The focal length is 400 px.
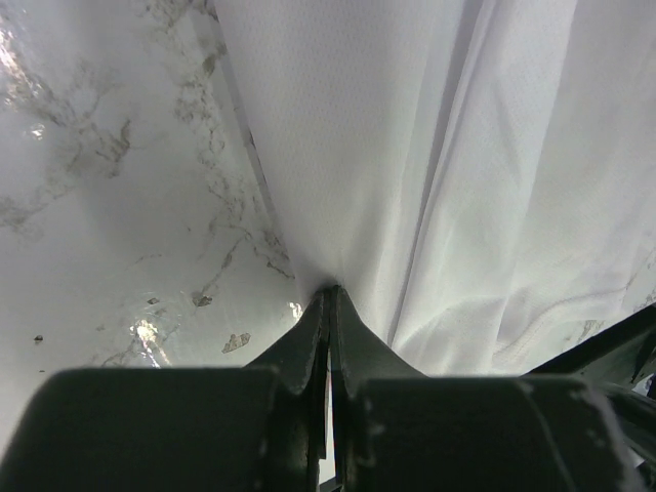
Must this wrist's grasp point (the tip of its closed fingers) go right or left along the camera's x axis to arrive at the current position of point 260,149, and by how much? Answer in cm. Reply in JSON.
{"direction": "left", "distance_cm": 1.8}

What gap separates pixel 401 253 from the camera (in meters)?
0.158

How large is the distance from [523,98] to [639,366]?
1.229 ft

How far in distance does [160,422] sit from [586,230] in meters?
0.234

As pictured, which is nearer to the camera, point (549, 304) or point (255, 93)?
point (255, 93)

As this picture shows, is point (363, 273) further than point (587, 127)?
No

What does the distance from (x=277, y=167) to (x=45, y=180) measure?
0.056 meters

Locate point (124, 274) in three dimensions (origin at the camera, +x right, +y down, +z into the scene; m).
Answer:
(-0.059, 0.007, 0.112)

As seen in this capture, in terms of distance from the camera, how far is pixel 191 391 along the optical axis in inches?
1.34

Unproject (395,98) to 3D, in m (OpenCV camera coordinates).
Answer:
(0.018, -0.044, 0.119)

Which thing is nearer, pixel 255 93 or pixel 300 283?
pixel 255 93

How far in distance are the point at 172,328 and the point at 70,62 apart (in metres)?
0.080

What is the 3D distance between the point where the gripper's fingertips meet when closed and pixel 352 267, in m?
0.015

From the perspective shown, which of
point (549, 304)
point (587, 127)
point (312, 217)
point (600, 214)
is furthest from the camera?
point (549, 304)

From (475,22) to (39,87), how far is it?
116mm

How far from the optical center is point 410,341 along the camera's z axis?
19.1 centimetres

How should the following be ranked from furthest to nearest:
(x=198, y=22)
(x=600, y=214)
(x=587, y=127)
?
(x=600, y=214) > (x=587, y=127) > (x=198, y=22)

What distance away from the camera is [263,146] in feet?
0.360

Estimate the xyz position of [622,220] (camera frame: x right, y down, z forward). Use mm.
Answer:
(163, -15, 224)

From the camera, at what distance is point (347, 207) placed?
13.2 centimetres

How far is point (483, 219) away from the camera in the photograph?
0.540 ft

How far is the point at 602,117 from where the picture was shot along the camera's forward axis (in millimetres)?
169

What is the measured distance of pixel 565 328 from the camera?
269 millimetres

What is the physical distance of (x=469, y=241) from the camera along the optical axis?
0.553 ft

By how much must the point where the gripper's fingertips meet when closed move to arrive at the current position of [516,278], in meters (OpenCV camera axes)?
(0.094, -0.003, 0.054)

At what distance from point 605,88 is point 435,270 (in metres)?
0.100

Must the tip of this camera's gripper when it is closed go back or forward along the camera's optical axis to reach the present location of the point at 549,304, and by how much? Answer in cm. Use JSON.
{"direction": "forward", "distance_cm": 8.6}
